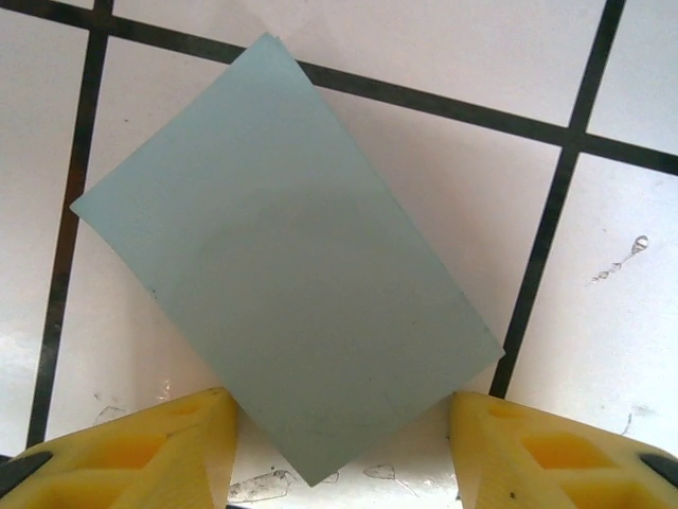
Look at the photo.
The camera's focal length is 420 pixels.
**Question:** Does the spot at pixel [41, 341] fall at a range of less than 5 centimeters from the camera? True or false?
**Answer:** False

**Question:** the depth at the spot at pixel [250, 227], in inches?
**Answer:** Somewhere near 3.0 inches.

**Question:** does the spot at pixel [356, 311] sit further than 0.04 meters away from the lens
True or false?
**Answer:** True

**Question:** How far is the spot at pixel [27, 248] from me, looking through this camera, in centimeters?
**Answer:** It's roughly 9.0 centimeters from the lens.

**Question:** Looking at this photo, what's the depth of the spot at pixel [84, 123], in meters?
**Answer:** Approximately 0.086 meters.

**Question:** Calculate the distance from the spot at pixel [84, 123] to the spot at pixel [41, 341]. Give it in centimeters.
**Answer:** Around 4.9 centimeters.

